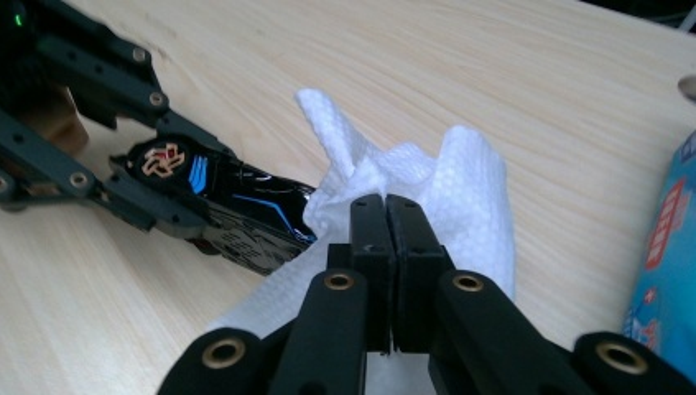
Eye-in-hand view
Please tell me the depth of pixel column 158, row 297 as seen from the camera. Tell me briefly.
Roughly 17.4cm from the viewpoint.
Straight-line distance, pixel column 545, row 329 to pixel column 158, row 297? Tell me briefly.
Around 18.4cm, point to point.
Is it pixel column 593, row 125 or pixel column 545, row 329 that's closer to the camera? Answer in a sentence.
The nearer one is pixel column 545, row 329.
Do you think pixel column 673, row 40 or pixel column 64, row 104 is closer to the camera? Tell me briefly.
Should be pixel column 64, row 104.
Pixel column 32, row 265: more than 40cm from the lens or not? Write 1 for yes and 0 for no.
0
